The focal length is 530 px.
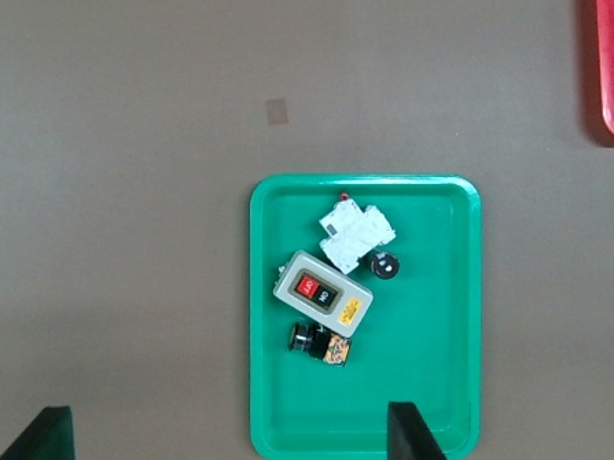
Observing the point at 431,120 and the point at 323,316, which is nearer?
the point at 323,316

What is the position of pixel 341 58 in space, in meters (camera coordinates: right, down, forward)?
(0.040, -0.202, 0.624)

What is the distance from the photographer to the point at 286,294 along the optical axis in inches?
22.77

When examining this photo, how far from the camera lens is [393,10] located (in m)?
0.627

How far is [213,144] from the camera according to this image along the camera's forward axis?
61.6 cm

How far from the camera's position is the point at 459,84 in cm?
63.9

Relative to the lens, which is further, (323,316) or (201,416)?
(201,416)

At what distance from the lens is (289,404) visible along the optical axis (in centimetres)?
63.8

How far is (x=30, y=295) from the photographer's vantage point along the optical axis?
606mm

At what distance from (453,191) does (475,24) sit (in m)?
0.202

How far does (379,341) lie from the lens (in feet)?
2.112

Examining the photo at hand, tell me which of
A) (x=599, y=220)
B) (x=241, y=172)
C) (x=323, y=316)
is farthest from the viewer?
(x=599, y=220)

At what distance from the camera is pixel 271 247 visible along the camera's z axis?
2.030ft

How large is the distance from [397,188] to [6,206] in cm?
45.9

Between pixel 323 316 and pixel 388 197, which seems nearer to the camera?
pixel 323 316

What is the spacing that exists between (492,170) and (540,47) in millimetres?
158

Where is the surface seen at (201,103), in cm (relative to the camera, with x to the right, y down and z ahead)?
(-12.4, -14.8, 61.2)

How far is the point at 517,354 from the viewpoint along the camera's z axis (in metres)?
0.663

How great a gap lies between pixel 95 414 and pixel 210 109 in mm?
387

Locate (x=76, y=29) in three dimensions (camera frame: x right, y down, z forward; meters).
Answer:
(-0.270, -0.235, 0.594)

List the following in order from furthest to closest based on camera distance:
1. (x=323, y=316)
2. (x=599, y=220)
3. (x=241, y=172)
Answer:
(x=599, y=220) → (x=241, y=172) → (x=323, y=316)

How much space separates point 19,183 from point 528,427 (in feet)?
2.214

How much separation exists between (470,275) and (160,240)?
361 mm
